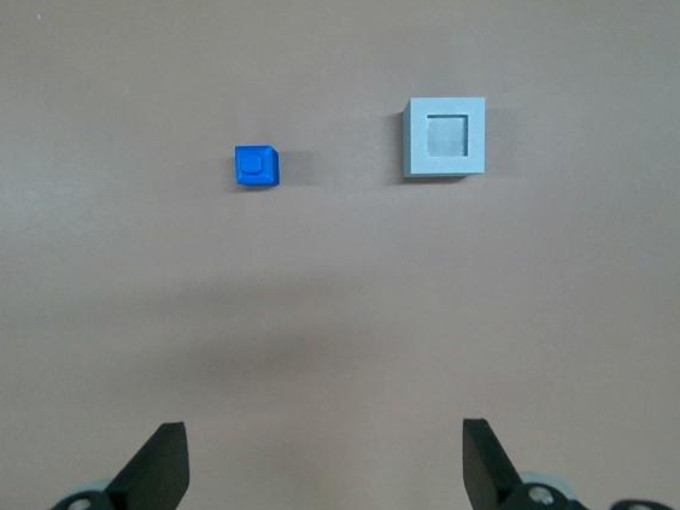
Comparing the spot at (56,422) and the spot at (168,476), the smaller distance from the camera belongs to the spot at (168,476).
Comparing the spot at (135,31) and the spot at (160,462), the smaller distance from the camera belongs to the spot at (160,462).
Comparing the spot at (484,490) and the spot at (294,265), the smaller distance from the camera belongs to the spot at (484,490).
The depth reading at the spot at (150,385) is 0.680 m.
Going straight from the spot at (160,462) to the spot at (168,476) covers 0.006 m.
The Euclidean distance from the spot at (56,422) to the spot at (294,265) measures 0.421 m.
